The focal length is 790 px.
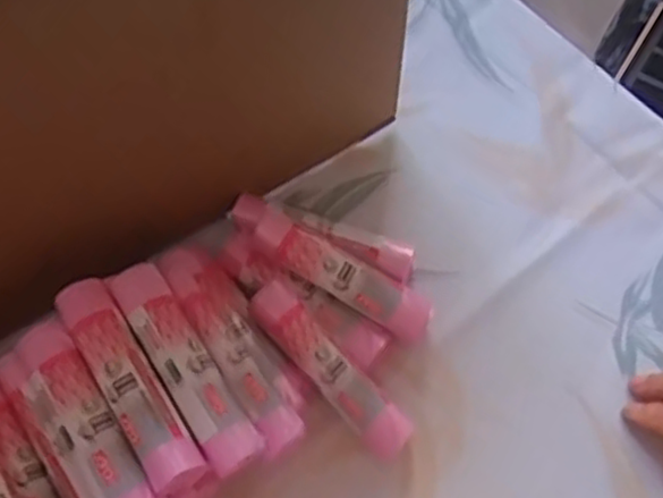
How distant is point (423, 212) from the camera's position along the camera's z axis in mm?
541

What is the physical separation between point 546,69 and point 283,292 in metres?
0.27

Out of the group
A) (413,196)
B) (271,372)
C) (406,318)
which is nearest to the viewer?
(271,372)

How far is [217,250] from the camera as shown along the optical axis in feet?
1.72

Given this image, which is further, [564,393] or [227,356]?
[564,393]

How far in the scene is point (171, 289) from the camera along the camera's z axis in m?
0.44

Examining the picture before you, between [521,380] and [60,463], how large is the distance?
28.0 cm

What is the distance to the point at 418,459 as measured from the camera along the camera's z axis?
47.6 cm

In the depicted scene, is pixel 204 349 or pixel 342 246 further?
pixel 342 246

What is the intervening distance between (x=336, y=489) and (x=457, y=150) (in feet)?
0.82

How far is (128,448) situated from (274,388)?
0.09 metres

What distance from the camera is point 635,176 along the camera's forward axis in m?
0.55

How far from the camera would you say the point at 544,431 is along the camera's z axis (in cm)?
48.9

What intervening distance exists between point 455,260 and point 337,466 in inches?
6.19

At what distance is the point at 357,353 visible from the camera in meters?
0.48

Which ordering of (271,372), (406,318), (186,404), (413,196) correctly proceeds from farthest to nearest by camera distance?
(413,196), (406,318), (271,372), (186,404)

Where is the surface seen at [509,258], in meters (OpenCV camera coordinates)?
(0.118, 0.006, 0.531)

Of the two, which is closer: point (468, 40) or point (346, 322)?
point (346, 322)

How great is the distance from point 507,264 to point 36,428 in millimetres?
309

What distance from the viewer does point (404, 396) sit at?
490 millimetres

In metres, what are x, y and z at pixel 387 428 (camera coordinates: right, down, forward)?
(0.033, 0.105, 0.464)

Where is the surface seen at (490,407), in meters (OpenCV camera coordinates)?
(0.099, 0.099, 0.496)

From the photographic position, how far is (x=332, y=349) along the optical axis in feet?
1.52
